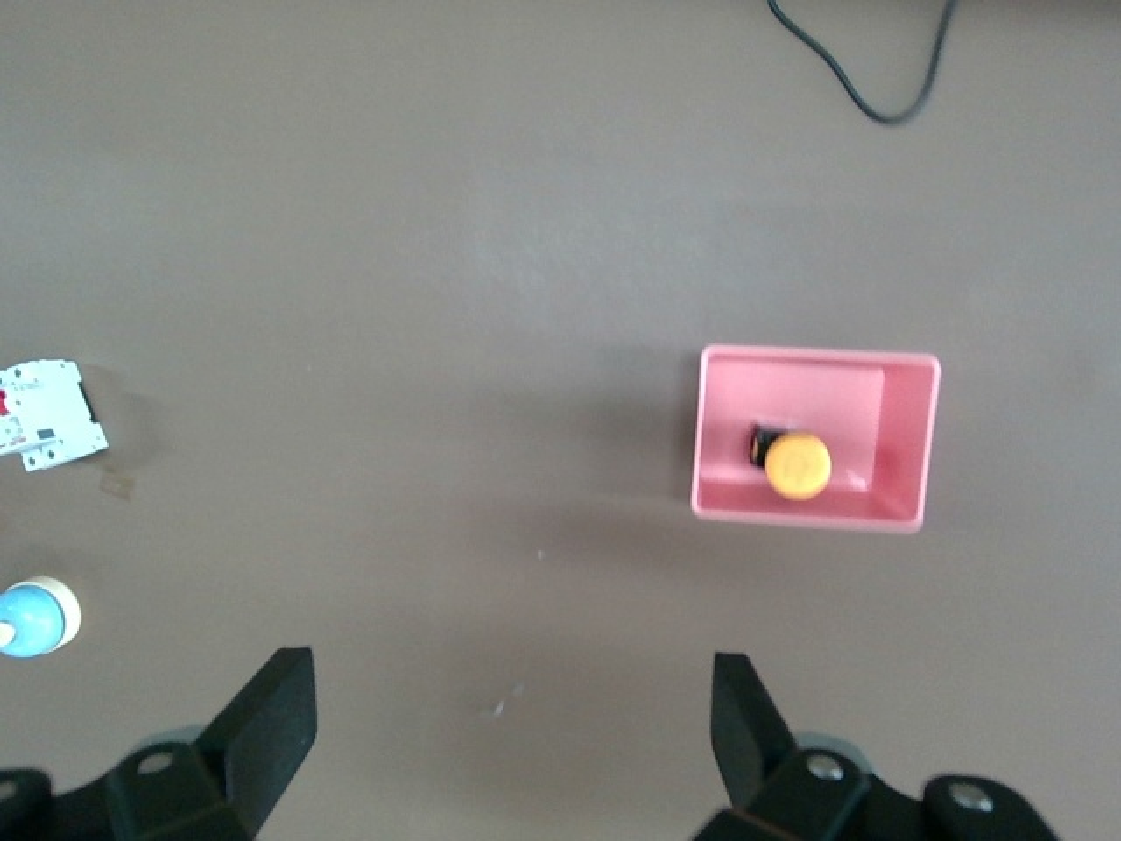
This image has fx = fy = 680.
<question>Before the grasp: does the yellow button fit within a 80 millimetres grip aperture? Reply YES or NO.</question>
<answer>YES</answer>
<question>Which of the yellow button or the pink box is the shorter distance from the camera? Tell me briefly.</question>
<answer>That would be the yellow button.</answer>
